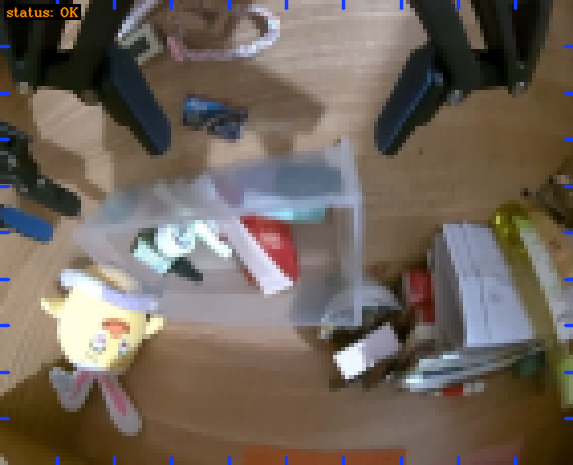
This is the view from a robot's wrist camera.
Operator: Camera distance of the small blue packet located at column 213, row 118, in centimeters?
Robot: 17.9 cm
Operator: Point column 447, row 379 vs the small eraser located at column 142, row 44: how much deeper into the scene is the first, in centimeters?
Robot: 7.3 cm
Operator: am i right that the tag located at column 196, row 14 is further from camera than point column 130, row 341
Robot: nope
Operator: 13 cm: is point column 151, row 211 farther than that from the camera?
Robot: yep
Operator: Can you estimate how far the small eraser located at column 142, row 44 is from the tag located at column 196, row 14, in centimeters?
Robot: 4.4 cm
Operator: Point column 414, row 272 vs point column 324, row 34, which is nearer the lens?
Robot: point column 324, row 34
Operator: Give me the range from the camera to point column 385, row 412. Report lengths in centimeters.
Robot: 26.1 cm
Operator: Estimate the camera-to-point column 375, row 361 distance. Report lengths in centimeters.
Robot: 25.0 cm
